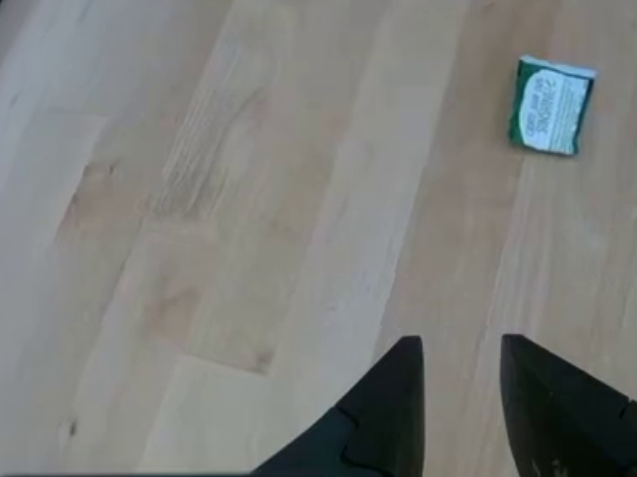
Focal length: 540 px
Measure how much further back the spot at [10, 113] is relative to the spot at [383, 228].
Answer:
9.1 cm
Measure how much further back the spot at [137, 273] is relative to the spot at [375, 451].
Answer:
23.1 cm
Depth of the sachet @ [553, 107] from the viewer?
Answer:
25.7 cm
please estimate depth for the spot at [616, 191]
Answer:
23.5 cm
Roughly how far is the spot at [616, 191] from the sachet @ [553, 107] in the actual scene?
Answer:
5.4 cm
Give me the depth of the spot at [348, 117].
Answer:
28.9 cm
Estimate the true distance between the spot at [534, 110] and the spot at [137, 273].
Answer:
21.8 cm
